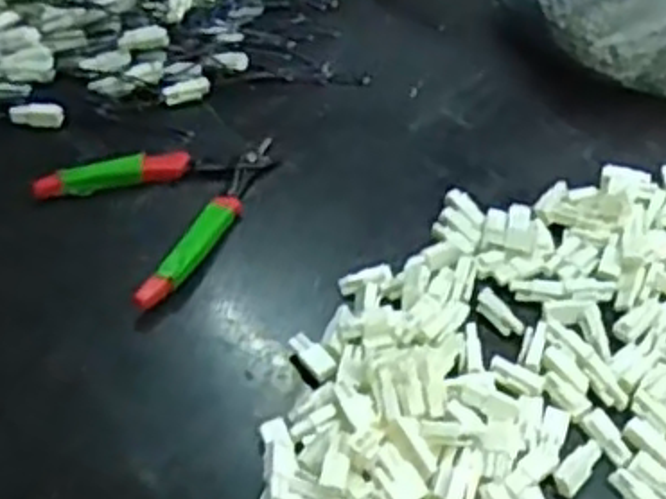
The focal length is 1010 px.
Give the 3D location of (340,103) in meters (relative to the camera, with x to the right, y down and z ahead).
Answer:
(0.004, -0.083, 0.572)

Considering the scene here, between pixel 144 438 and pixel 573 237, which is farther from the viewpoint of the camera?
pixel 573 237

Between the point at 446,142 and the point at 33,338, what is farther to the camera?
the point at 446,142

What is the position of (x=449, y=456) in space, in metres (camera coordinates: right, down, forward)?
(0.047, 0.084, 0.409)

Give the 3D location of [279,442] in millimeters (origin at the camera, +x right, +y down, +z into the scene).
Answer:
(-22, 78, 410)

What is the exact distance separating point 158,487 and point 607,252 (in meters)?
0.236

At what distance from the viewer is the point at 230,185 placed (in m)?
0.519

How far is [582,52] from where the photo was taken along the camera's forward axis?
1.799 ft

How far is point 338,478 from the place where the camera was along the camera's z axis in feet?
1.315

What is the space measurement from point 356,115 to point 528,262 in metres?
0.142

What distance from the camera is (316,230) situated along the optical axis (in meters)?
0.496

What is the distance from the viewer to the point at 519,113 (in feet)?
1.858

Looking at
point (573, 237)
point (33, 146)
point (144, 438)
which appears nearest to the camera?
point (144, 438)

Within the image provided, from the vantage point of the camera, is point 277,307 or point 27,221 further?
point 27,221

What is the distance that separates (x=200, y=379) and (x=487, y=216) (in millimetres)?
165

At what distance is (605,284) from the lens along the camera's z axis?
1.546 feet

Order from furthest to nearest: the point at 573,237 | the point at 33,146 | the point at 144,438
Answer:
the point at 33,146
the point at 573,237
the point at 144,438

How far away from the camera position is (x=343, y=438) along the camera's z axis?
408 millimetres

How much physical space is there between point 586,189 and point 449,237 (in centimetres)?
7.9

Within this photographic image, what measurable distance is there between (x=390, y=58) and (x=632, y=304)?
0.725 ft

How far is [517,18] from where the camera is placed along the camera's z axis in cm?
58.4

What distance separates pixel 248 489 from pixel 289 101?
24.7 cm

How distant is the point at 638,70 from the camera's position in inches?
21.54
